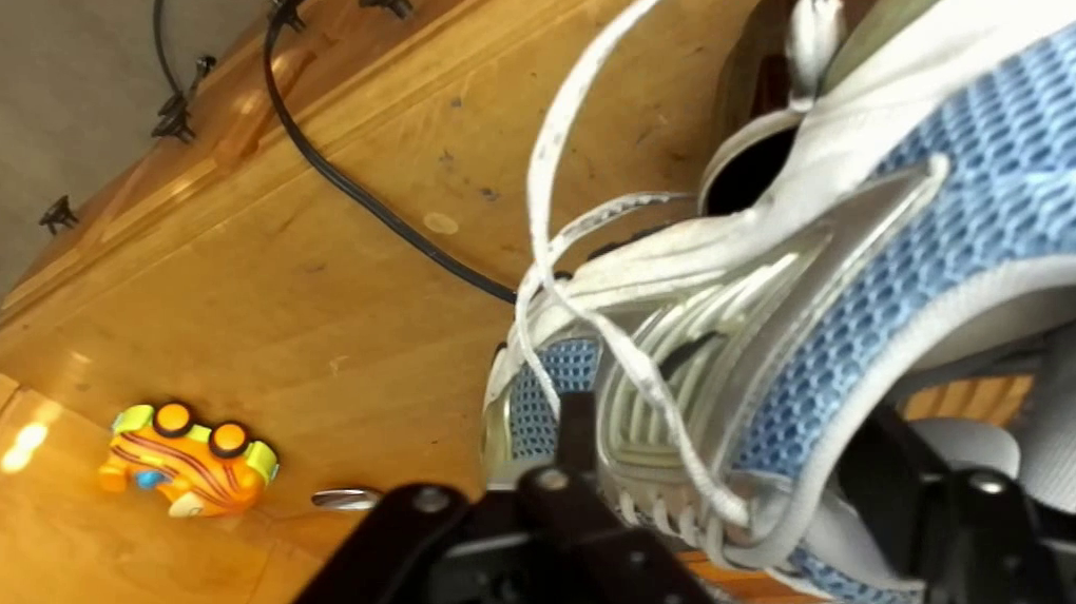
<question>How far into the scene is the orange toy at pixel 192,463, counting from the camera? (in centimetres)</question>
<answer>59.5 cm</answer>
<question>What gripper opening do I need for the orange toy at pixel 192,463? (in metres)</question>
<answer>0.076 m</answer>
